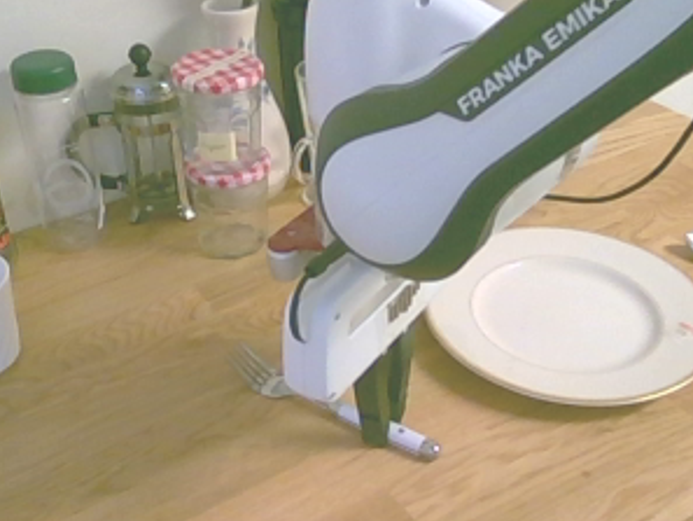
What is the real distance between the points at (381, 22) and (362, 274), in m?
0.16
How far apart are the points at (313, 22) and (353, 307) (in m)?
0.17
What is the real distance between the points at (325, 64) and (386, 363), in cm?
22.8
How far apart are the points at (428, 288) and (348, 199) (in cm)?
23.8
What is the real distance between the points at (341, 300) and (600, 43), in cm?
25.1
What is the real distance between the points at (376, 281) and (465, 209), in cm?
18.6
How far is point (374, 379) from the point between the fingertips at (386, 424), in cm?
6.3
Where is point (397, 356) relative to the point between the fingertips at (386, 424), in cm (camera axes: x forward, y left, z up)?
-4.2, -0.5, 5.5
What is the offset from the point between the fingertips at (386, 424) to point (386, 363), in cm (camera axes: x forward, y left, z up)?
-5.6, 0.4, 5.1
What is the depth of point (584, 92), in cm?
36.2
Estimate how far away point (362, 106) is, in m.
0.43
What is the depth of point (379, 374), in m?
0.66
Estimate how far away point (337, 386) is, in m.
0.59
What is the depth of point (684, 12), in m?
0.33
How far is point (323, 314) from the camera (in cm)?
55.5
